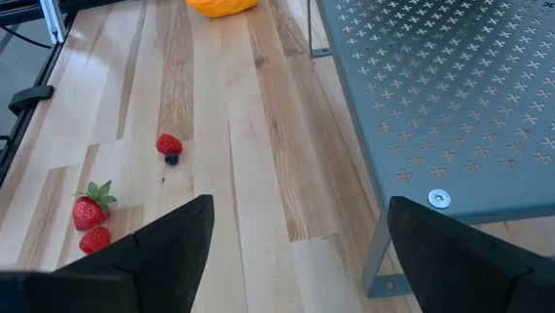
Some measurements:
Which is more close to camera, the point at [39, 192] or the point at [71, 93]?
the point at [39, 192]
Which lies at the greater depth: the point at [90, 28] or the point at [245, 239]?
the point at [90, 28]
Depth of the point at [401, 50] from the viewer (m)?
0.211 m
